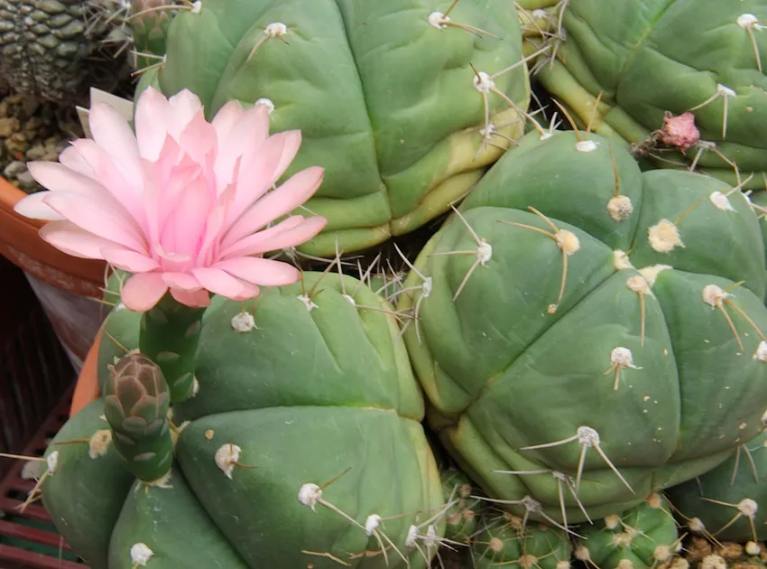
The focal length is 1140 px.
The estimated depth of the pink flower at [178, 199] from the camera is 216mm.
The estimated depth of the pink petal at [277, 239] from the camera is 225mm.
The estimated depth of the spot at [242, 416] from the camera is 270mm.
The estimated depth of the flower stem from the camera is 241mm.
The estimated depth of the spot at [142, 256] from the camera is 216mm.
